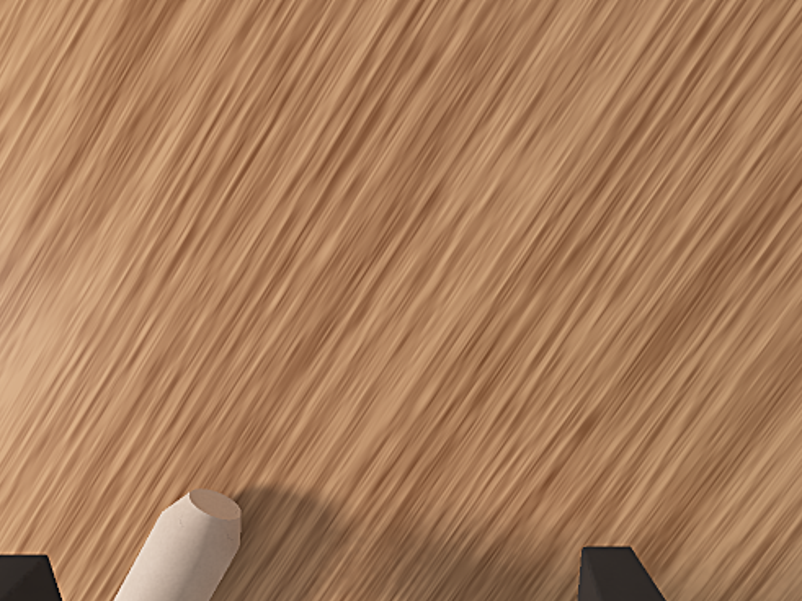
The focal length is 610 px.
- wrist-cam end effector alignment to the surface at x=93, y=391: left by 59mm, up by 22mm
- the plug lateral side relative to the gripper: left
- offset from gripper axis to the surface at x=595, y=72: right by 55mm, up by 90mm
